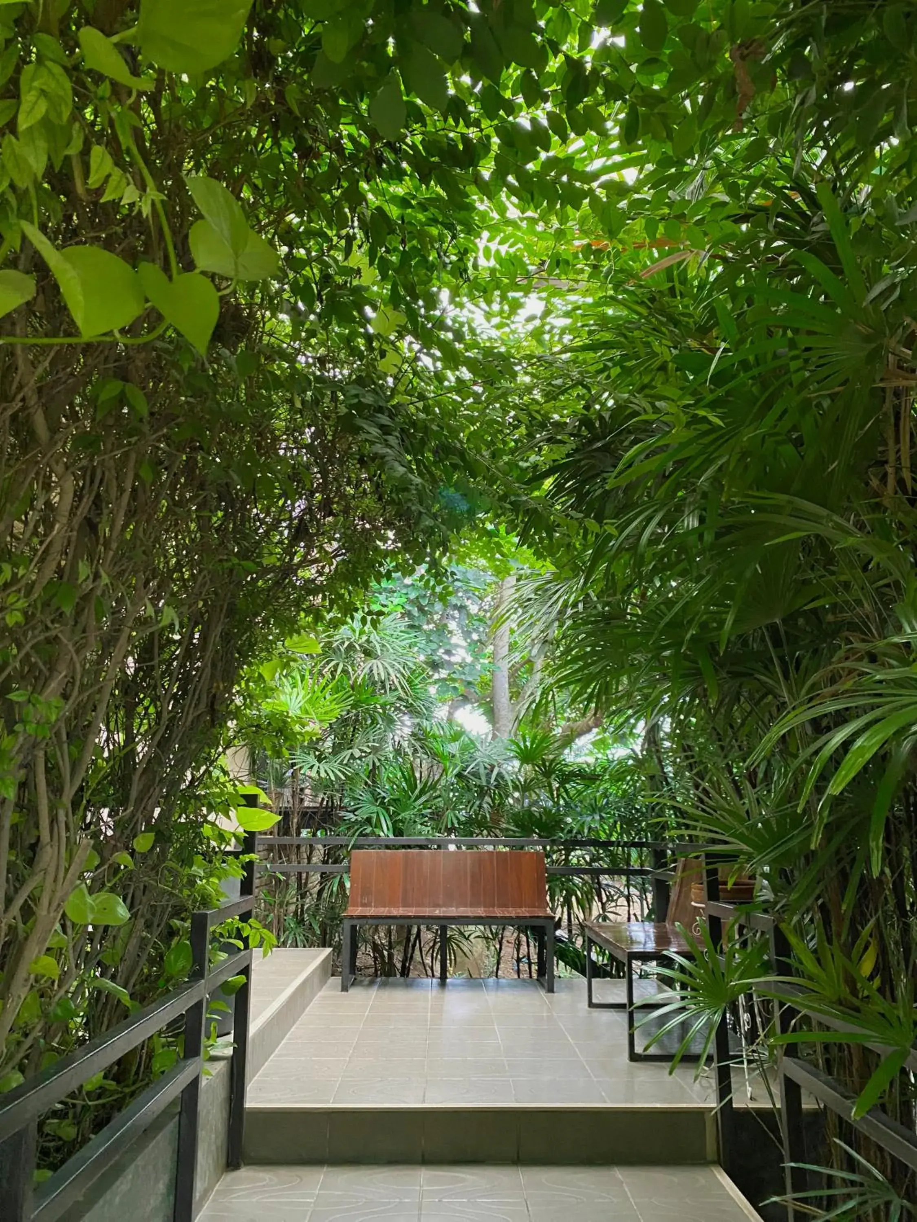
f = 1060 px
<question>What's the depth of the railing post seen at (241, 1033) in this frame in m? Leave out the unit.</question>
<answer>3.7</answer>
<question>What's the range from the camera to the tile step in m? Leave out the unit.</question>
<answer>3.9</answer>
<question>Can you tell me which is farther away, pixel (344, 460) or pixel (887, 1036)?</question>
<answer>pixel (344, 460)</answer>
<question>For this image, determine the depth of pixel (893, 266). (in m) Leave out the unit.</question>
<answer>2.7</answer>
